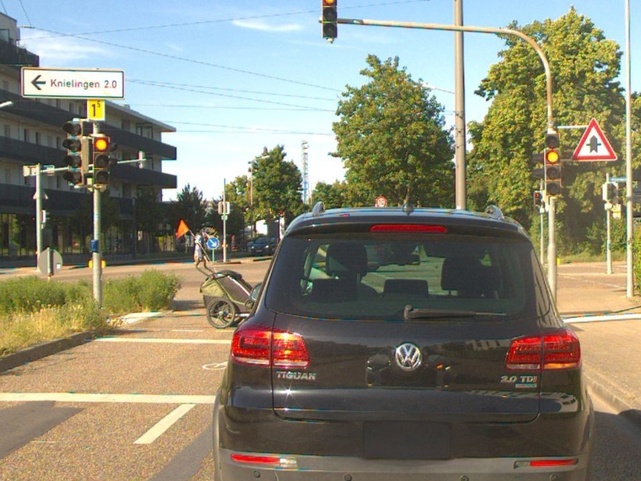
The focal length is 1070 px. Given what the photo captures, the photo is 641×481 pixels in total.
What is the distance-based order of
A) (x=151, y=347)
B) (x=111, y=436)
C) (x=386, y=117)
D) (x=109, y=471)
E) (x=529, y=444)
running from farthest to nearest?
(x=386, y=117) → (x=151, y=347) → (x=111, y=436) → (x=109, y=471) → (x=529, y=444)

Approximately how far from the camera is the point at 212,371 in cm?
1241

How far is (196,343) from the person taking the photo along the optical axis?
15.7m

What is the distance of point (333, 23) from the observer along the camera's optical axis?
19.4 metres

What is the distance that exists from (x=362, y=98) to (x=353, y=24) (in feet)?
160

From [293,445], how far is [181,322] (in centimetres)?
1487

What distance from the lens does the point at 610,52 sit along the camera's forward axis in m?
48.2

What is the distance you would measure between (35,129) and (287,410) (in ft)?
262

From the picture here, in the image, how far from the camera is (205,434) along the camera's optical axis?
8.50m

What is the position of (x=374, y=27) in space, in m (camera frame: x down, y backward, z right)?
(-3.73, -19.66, 1.00)

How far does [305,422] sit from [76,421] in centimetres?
489

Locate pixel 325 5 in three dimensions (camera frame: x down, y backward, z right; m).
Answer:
(-4.05, -19.42, 0.10)

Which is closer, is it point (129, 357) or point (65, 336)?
point (129, 357)

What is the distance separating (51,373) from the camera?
1223 cm

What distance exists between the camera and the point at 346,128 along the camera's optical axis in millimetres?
70447

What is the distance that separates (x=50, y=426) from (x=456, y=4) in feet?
148

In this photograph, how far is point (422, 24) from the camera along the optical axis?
19381 millimetres

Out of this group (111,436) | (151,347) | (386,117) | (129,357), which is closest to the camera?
(111,436)

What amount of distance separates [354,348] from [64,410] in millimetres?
5537

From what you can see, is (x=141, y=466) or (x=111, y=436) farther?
(x=111, y=436)

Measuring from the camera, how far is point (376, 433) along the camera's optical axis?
477 cm

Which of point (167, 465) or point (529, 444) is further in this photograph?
point (167, 465)

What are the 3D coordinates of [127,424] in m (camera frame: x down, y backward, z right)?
(1.41, -8.85, -1.54)
